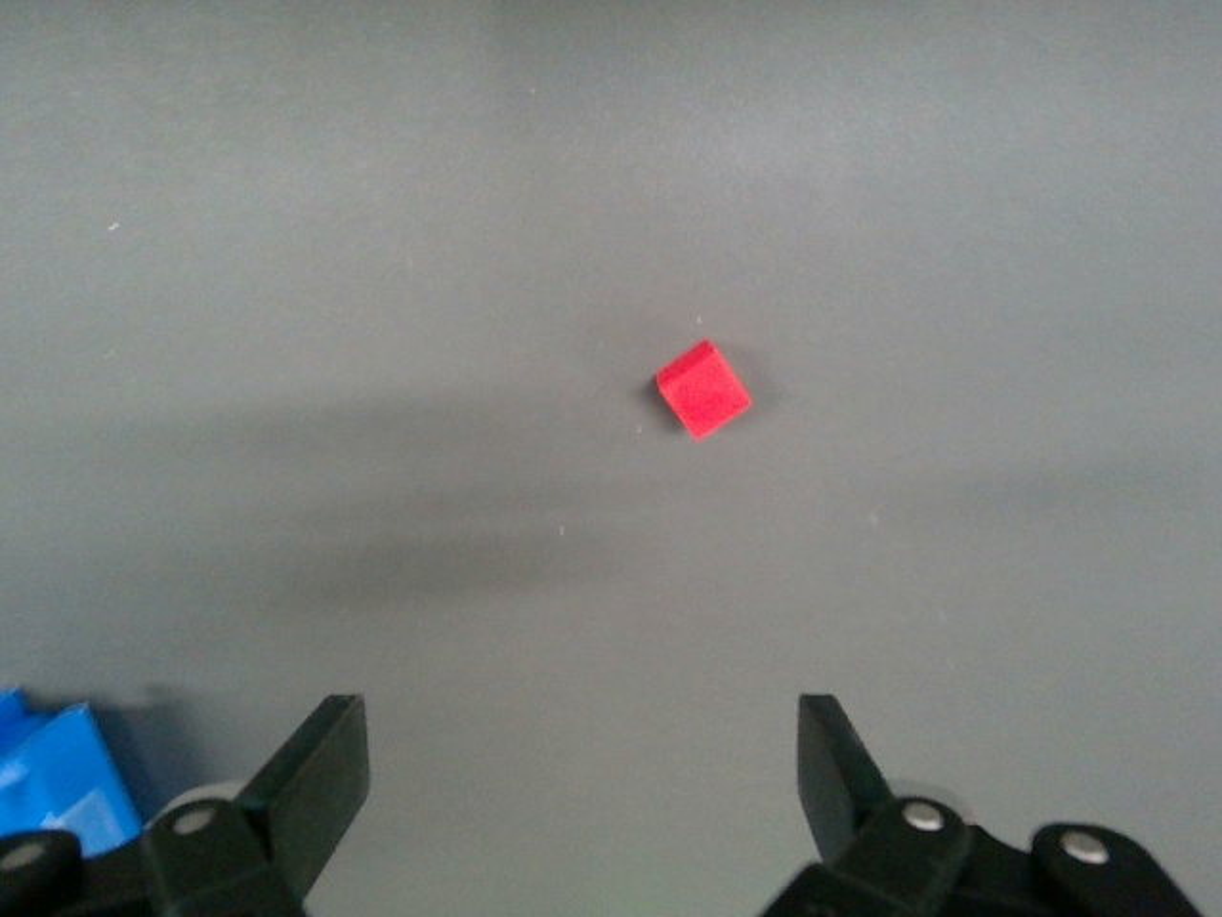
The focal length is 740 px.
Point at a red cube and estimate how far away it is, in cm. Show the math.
Location: (701, 390)
Opposite edges: (680, 358), (725, 422)
Apparent span = sqrt((725 - 680)^2 + (422 - 358)^2) = 78 px
True span: about 4.1 cm
Distance = focal length * true span / apparent span = 740 * 4.1 / 78 = 38.9 cm
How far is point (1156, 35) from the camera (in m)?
0.364
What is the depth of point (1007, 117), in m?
0.374
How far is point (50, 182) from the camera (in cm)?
37.4
